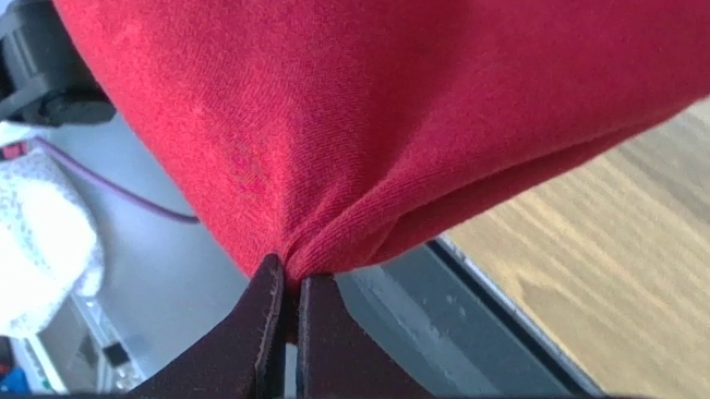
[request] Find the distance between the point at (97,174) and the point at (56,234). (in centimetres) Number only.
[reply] 9.9
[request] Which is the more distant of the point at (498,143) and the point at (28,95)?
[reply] point at (28,95)
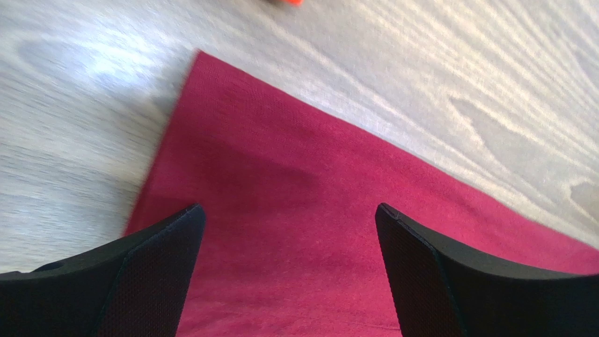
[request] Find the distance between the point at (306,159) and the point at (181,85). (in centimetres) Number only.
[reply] 7.5
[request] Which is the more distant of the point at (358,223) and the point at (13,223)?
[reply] point at (358,223)
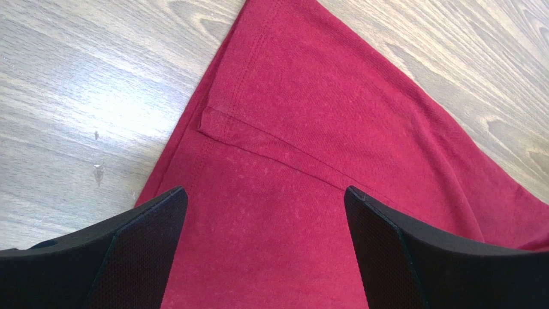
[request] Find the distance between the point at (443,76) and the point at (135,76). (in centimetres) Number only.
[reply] 31.9
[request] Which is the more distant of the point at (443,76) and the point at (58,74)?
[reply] point at (443,76)
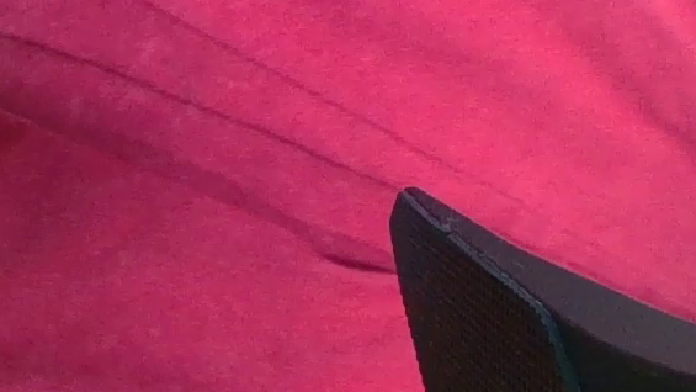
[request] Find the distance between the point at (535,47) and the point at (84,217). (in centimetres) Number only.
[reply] 14.6
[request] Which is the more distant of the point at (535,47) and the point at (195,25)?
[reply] point at (535,47)
